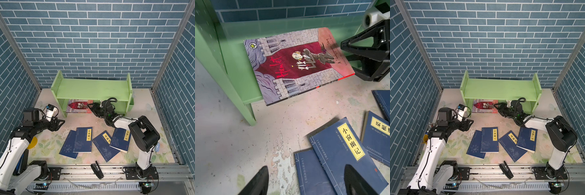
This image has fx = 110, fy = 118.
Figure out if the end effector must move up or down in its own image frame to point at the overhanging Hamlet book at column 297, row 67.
Up.
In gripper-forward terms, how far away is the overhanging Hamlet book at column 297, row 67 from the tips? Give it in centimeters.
17.1 cm.
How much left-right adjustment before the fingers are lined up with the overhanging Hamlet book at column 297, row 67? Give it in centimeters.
1.4 cm left.
